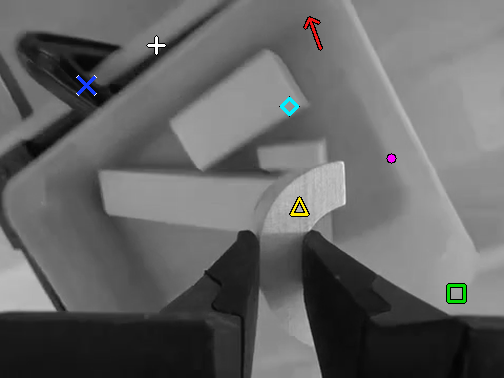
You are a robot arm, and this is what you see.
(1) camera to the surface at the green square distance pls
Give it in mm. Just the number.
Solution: 184
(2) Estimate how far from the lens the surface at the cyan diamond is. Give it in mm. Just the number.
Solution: 152
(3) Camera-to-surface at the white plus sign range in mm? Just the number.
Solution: 186
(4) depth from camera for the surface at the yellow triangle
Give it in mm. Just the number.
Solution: 104
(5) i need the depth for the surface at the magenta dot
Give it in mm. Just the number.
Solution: 176
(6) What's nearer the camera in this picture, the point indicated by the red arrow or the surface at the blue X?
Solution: point indicated by the red arrow
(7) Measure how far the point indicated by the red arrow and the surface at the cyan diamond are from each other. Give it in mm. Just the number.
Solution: 38
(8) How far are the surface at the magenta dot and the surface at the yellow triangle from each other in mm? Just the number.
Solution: 95
